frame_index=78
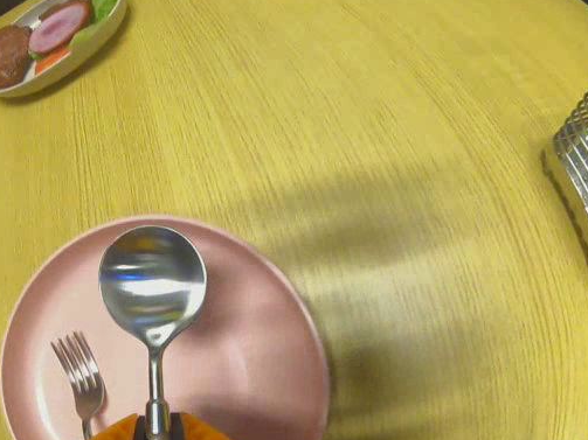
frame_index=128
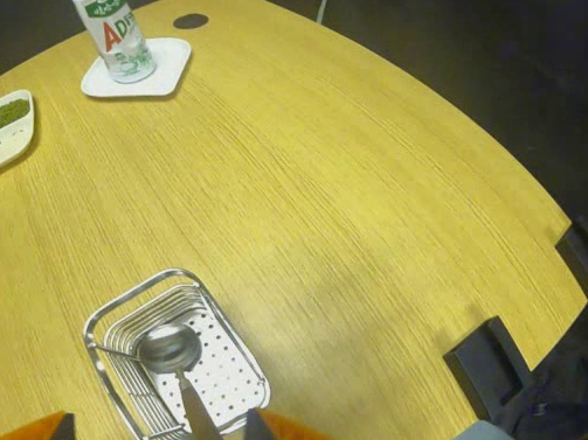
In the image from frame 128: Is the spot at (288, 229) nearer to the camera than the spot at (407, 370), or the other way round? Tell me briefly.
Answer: the spot at (407, 370)
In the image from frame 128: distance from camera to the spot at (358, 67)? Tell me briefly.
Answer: Somewhere near 456 mm.
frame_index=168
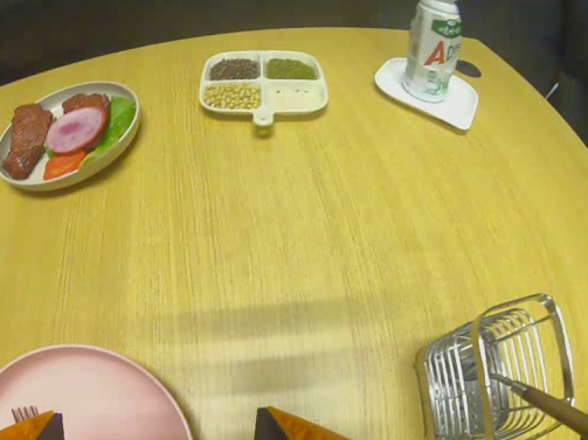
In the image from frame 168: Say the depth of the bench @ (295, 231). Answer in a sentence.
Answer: The bench @ (295, 231) sits about 344 mm away.
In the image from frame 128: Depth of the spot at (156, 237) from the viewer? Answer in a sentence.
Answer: That's 313 mm.
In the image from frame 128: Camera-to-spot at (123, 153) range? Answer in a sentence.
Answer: It's roughly 373 mm from the lens.
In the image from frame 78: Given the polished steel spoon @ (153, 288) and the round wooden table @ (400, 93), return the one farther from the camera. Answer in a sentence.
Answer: That would be the round wooden table.
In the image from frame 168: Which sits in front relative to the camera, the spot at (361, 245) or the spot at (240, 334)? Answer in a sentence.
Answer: The spot at (240, 334) is in front.
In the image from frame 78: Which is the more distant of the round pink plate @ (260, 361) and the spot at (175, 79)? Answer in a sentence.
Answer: The spot at (175, 79) is further.
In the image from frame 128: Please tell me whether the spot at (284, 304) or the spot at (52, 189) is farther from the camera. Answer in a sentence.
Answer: I think the spot at (52, 189).
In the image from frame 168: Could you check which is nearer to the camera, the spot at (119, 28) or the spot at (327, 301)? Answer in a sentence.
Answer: The spot at (327, 301) is closest.
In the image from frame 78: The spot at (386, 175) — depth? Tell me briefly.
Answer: Roughly 213 mm.
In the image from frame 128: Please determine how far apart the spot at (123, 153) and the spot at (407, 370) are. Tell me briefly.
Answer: Roughly 356 mm.
